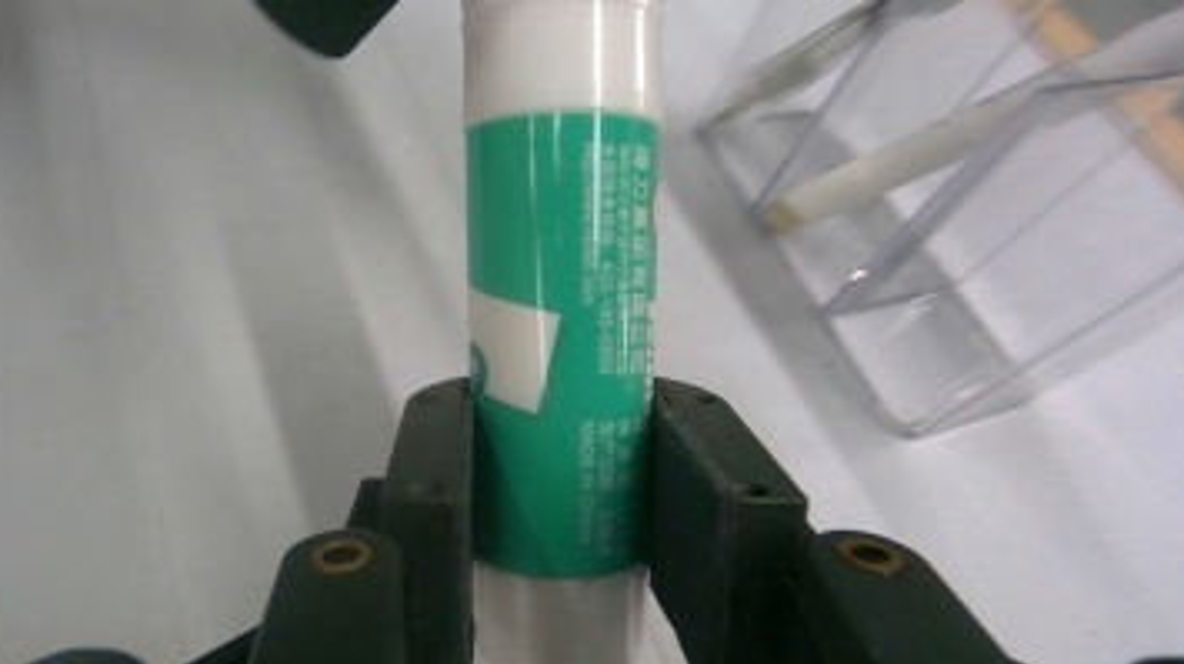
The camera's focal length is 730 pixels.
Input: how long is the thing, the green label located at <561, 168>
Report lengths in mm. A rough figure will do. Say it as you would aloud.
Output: fifty-six millimetres
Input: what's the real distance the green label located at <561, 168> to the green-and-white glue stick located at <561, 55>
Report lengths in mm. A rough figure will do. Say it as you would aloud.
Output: thirteen millimetres
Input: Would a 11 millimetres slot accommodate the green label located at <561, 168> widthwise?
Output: no
